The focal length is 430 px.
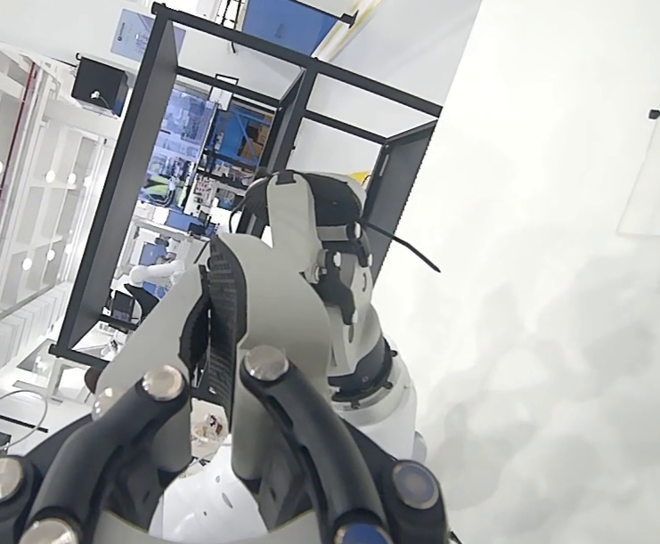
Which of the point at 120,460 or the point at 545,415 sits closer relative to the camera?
the point at 120,460

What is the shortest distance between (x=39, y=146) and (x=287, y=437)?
5123 mm

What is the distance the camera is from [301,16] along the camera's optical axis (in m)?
3.974

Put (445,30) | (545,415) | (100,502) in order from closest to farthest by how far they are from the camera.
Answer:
(100,502)
(545,415)
(445,30)

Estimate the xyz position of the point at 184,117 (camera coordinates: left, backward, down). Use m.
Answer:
(1.363, -3.802, -1.443)

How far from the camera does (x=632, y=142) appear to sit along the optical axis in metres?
0.342

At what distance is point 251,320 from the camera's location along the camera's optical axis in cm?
9.6

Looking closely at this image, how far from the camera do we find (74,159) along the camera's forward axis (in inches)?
182.22

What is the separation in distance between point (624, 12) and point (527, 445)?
1.151 ft

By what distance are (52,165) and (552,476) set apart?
5303 millimetres

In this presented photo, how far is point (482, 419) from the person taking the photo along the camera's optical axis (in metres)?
0.405

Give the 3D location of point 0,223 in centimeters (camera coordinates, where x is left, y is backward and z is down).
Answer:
(320.6, -359.0, -42.2)

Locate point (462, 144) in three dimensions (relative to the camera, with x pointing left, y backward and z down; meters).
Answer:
(-0.154, -0.548, -0.150)

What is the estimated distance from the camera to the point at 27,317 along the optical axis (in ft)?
13.999

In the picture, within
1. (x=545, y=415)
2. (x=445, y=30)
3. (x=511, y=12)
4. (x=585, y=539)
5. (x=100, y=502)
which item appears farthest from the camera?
(x=445, y=30)

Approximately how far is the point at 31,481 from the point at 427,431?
17.42 inches

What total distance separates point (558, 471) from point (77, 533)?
1.126 ft

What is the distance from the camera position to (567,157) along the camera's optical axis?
1.297 ft

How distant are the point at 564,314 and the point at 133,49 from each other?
2783mm

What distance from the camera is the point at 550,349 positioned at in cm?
36.4

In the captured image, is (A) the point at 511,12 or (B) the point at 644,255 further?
(A) the point at 511,12

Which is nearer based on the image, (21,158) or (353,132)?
(353,132)

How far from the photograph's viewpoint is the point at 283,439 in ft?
0.266
